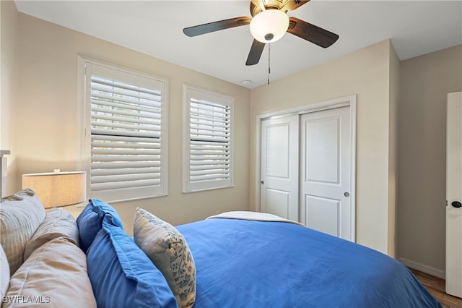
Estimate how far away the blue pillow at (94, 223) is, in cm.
105.7
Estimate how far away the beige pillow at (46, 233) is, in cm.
94.6
